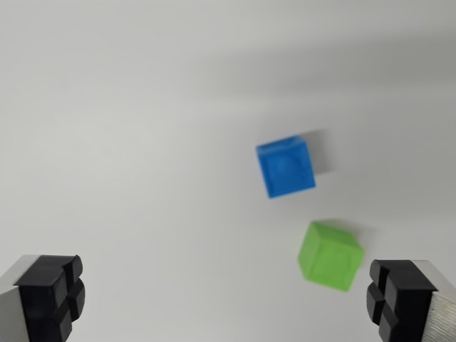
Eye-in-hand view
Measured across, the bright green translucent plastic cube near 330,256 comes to 72 mm.
